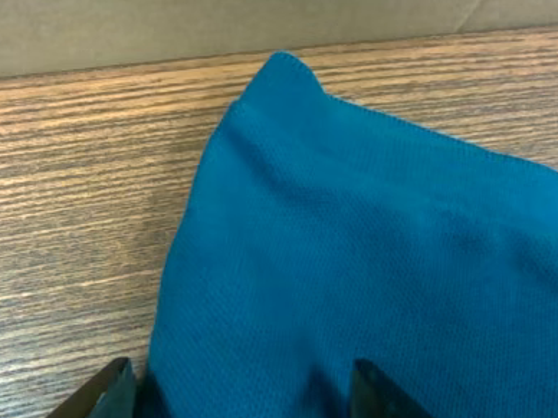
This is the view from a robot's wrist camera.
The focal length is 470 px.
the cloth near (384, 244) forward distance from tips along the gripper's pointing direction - 1.4 inches
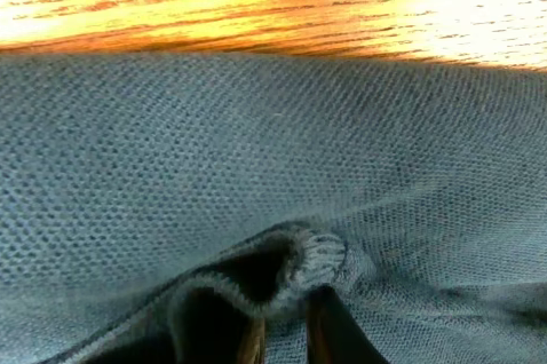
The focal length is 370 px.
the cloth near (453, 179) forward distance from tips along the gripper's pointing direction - 0.2 inches
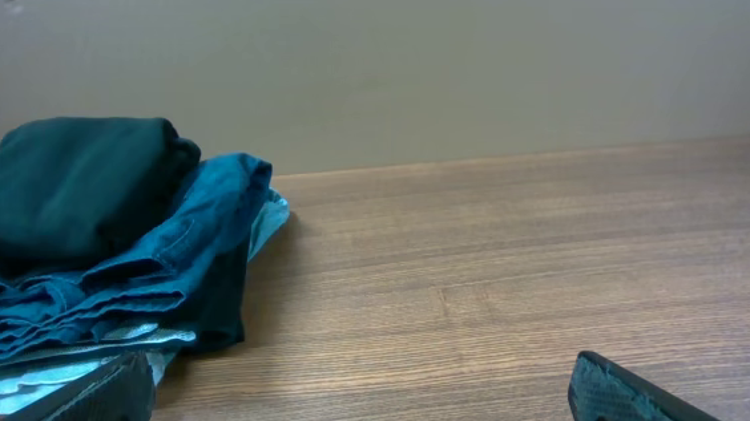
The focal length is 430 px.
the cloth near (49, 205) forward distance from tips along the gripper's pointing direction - 7.5 inches
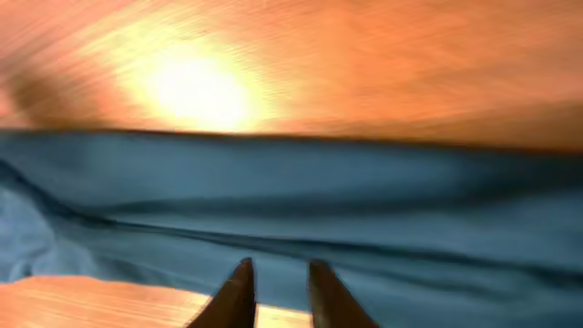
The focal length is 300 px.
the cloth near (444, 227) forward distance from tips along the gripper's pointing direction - 3.0 inches
